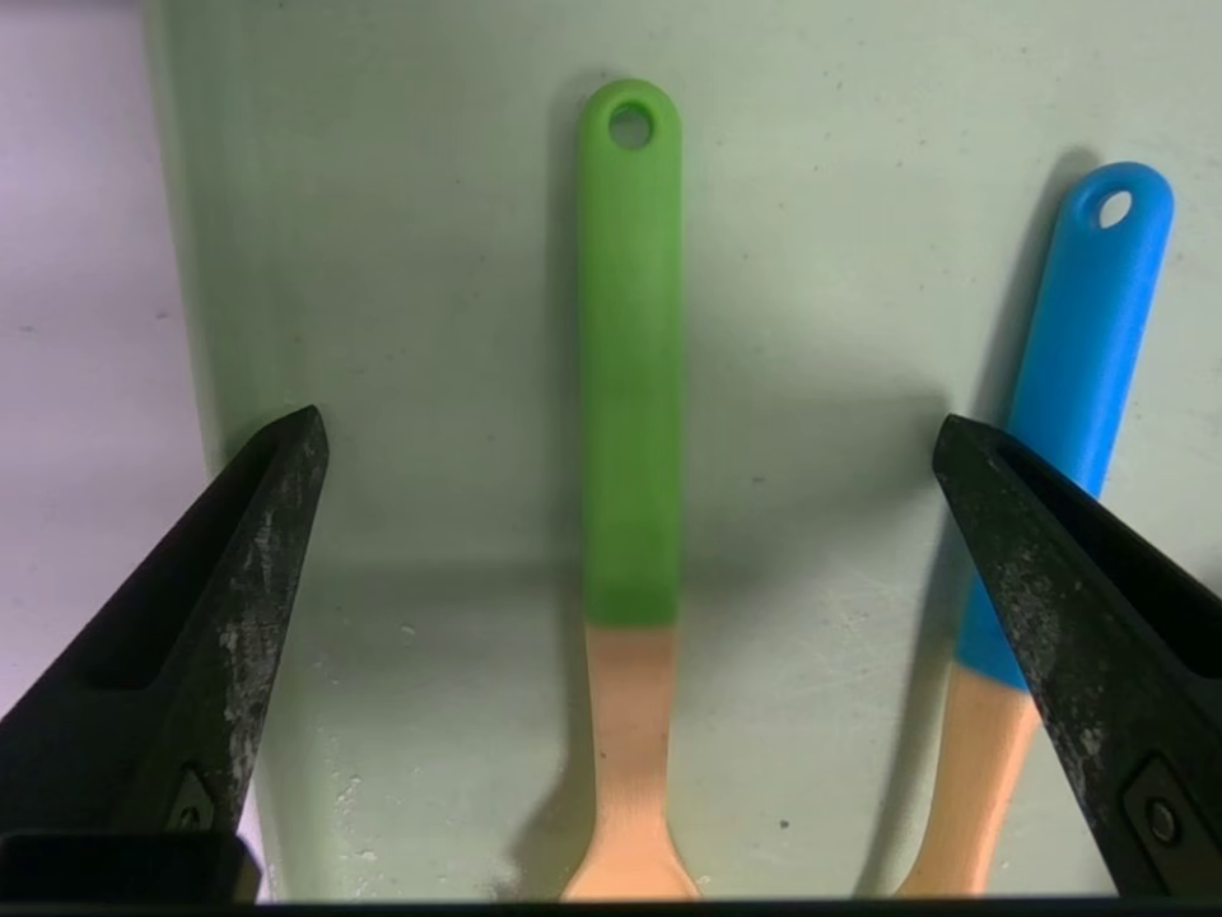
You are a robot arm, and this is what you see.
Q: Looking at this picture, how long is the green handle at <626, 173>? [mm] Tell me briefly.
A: Maybe 79 millimeters.
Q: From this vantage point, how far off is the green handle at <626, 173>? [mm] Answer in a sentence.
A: The camera is 112 millimeters from the green handle at <626, 173>.
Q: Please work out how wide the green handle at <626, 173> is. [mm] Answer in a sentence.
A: My estimate is 14 millimeters.
